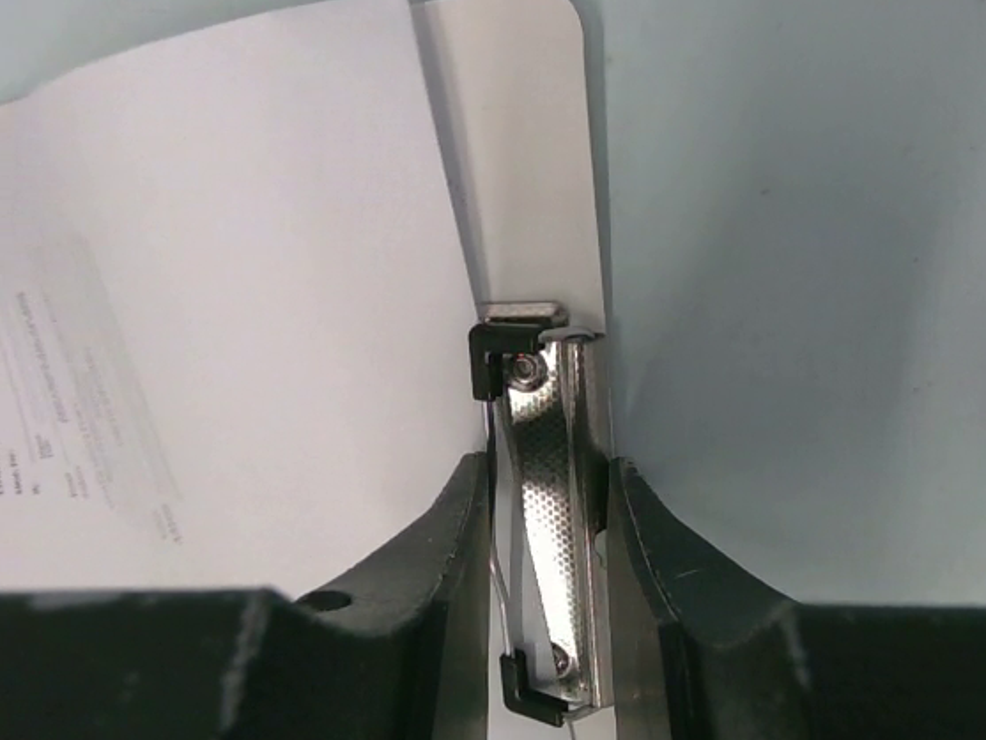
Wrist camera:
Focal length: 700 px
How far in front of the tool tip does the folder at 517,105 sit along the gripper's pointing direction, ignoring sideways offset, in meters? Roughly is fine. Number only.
0.05
